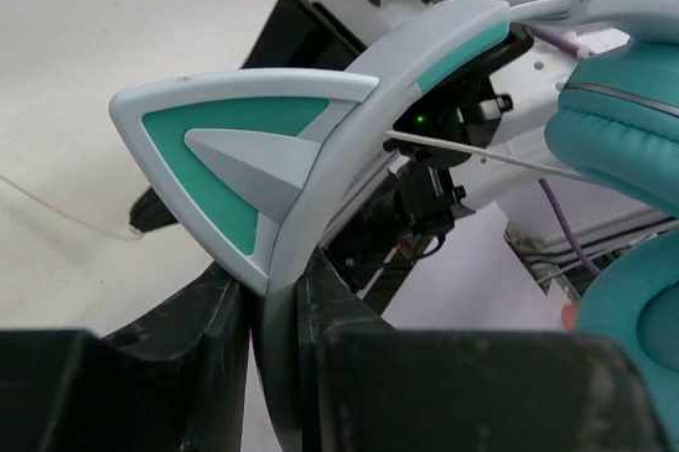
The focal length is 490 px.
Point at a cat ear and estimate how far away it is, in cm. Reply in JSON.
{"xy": [243, 141], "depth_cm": 9.4}
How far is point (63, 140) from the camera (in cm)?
44.2
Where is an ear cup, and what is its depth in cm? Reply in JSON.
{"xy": [638, 130], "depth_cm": 12.2}
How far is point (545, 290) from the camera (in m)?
0.847
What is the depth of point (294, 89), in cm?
9.0
